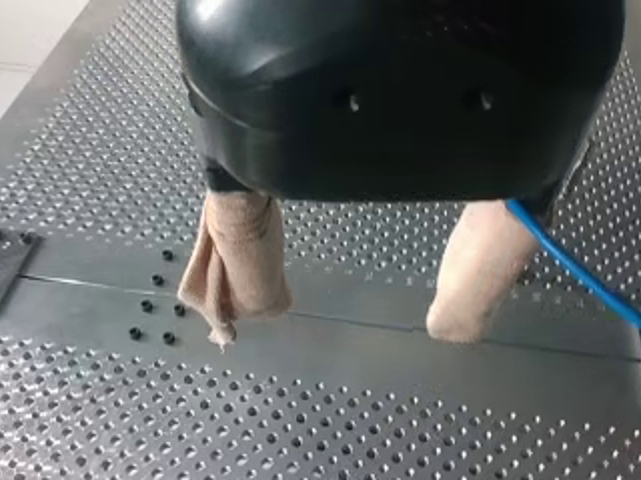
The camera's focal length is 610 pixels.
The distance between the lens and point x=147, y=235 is 617 millimetres.
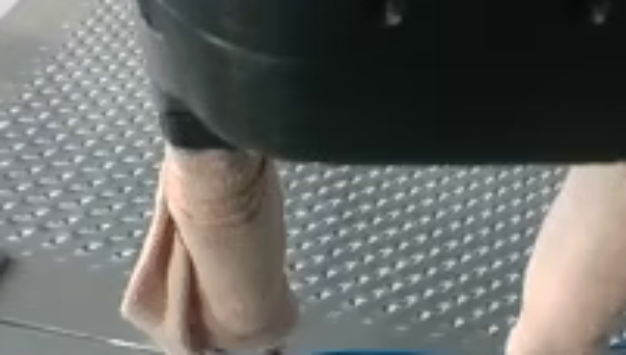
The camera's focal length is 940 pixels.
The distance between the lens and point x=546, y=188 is 661 millimetres.
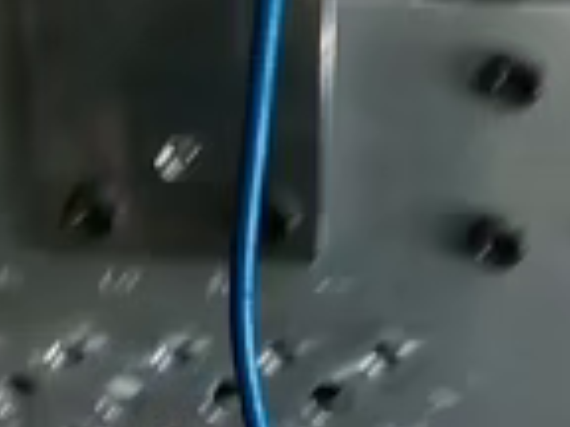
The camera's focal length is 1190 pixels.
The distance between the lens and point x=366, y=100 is 210 millimetres.
